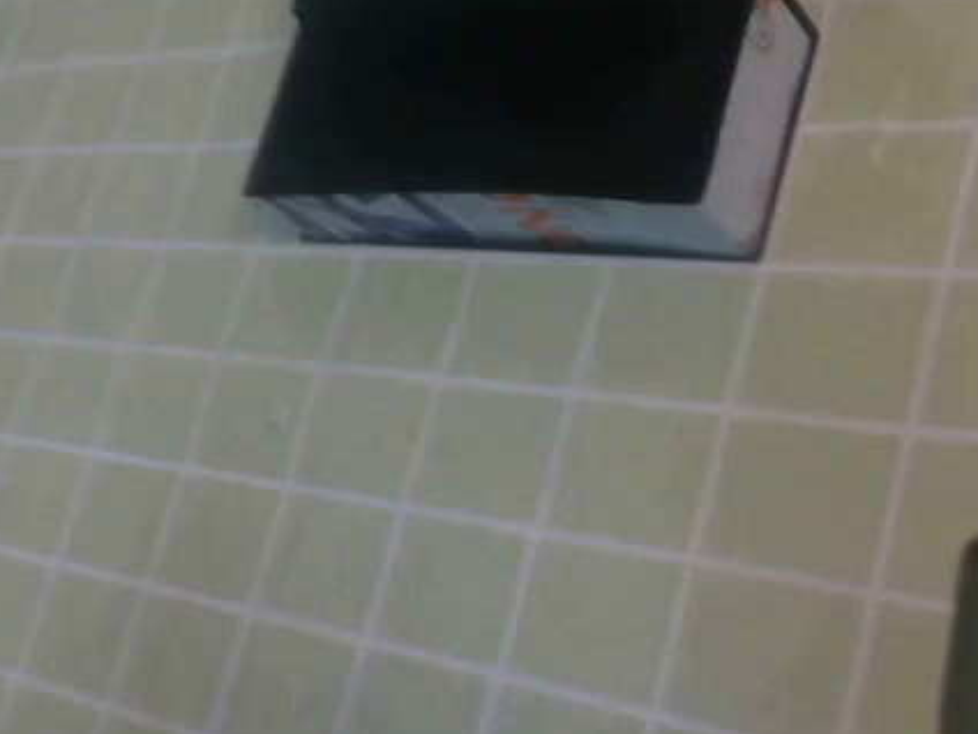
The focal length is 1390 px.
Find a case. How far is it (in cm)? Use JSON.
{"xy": [536, 26], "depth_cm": 39.1}
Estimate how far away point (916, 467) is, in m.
0.341
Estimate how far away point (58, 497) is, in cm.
50.6
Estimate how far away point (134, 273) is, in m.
0.523
